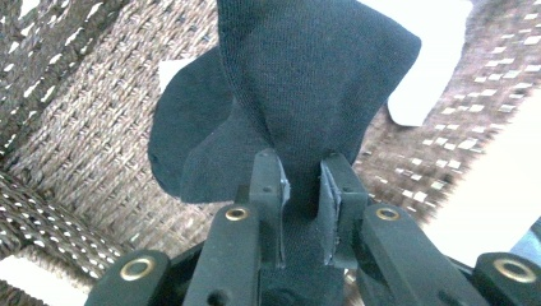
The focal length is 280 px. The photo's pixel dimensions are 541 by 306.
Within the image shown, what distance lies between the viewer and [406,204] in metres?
0.160

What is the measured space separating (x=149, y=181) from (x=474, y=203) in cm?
30.7

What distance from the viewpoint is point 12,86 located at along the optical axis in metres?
0.202

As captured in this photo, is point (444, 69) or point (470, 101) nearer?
point (470, 101)

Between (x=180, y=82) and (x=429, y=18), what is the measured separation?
7.99 inches

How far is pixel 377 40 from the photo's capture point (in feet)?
0.349

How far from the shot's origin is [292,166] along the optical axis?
110 mm

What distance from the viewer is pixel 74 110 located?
23.0 centimetres

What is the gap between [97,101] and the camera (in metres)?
0.231

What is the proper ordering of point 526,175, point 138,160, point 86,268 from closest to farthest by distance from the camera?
point 86,268, point 138,160, point 526,175

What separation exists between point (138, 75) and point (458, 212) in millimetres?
322

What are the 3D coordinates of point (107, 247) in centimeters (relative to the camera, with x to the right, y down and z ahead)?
(-13.6, 7.9, 23.0)

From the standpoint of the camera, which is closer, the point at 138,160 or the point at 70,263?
the point at 70,263

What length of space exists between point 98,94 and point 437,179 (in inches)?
10.10

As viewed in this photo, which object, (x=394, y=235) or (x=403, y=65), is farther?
(x=403, y=65)

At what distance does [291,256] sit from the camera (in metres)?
0.116

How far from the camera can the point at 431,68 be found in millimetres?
216

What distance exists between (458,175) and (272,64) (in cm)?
11.3

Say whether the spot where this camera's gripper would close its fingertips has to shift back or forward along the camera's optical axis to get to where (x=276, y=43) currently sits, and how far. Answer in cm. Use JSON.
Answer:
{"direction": "back", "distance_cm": 1.8}

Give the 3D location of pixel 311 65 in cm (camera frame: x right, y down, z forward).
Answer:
(1.4, -3.1, 9.7)

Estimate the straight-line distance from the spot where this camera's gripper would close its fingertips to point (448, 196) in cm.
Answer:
8.3

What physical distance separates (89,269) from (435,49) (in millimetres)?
309

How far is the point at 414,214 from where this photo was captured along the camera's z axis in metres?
0.149

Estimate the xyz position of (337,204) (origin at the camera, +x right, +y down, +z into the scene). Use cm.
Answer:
(1.9, 1.5, 8.0)

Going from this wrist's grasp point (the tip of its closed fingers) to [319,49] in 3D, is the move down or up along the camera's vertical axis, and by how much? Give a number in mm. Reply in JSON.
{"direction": "up", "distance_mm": 44}

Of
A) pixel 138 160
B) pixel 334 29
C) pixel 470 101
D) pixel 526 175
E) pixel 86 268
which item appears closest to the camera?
pixel 334 29

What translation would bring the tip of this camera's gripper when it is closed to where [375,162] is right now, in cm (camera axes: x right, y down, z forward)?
(7.8, 0.0, 11.8)
